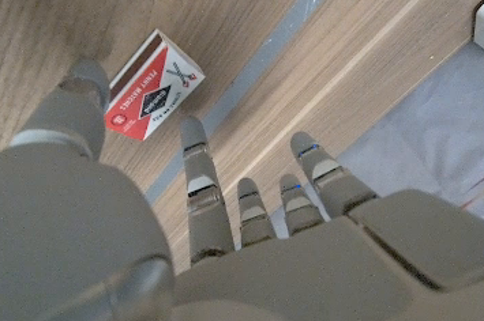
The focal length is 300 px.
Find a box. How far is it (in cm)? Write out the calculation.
Position in the image: (158, 78)
Endpoints: (122, 68), (169, 112)
Apparent size = sqrt((169 - 122)**2 + (112 - 68)**2) = 64 px
Actual size ~ 3.4 cm
Depth = focal length * actual size / apparent size = 300 * 3.4 / 64 = 15.9 cm
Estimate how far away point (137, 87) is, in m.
0.154
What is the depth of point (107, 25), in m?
0.137
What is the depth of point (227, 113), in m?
0.228
